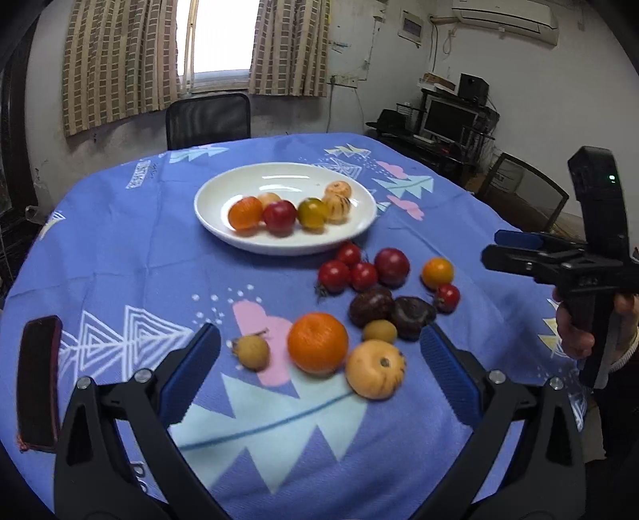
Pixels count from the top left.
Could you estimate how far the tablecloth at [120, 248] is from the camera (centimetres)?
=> 24.3
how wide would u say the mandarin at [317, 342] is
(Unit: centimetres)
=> 4.4
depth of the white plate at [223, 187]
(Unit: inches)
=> 13.9
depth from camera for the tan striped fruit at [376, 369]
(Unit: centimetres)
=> 15.2
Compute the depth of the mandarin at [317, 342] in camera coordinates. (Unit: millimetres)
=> 160
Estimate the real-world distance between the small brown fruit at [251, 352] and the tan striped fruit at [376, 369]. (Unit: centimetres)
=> 8.8
